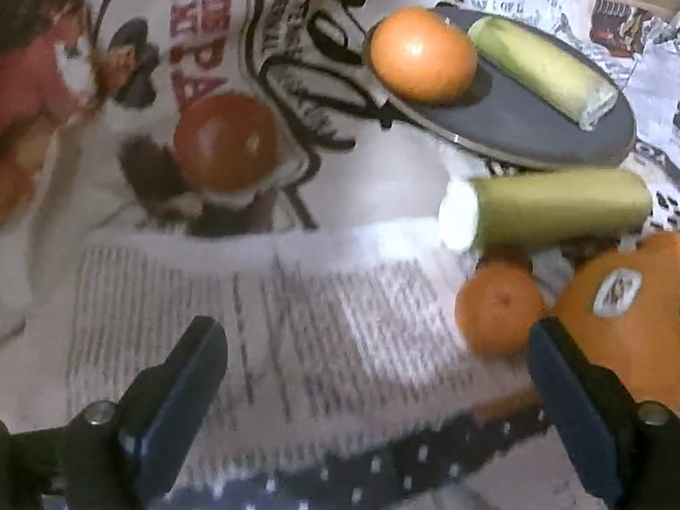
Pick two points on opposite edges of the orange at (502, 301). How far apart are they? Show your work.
Physical span ~ 3.5 cm
Opposite edges: (473, 351), (521, 269)
Apparent span = sqrt((521 - 473)**2 + (351 - 269)**2) = 95 px
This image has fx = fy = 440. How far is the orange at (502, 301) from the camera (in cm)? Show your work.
Distance = focal length * physical span / apparent span = 440 * 3.5 / 95 = 16.2 cm
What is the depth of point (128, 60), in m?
0.225
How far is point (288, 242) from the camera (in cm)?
19.1
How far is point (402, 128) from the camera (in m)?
0.251
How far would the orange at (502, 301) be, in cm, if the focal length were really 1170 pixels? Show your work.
Distance = focal length * physical span / apparent span = 1170 * 3.5 / 95 = 43.1 cm
